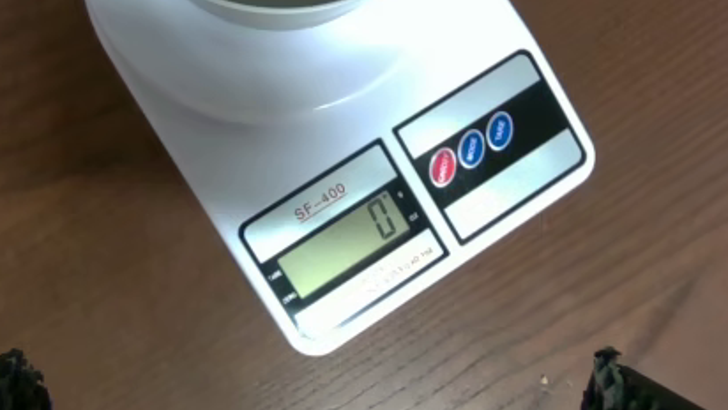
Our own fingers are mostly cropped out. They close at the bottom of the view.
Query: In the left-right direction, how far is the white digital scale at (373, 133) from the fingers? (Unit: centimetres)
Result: 2.3 centimetres to the right
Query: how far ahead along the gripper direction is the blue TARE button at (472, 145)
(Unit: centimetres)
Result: 14.9 centimetres
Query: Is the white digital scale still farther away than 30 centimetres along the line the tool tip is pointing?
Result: no
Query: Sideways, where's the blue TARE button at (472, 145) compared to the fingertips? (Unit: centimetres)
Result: 6.4 centimetres to the right
